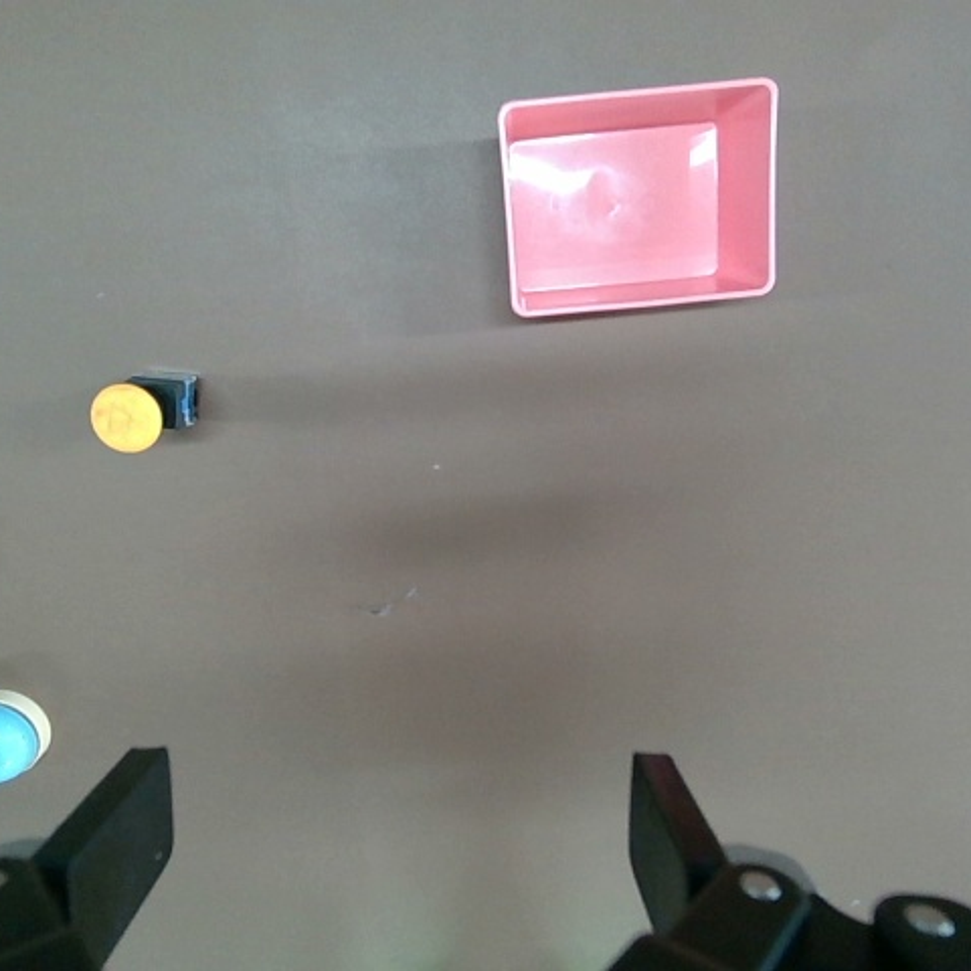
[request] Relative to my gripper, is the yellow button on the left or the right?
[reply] Left
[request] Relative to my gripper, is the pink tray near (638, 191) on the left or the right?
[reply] Right
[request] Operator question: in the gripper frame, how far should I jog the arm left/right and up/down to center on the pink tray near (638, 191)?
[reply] Right: 4.8 inches / up: 8.0 inches
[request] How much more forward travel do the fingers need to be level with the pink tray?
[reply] 13.2 inches
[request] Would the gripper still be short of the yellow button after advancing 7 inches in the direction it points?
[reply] Yes
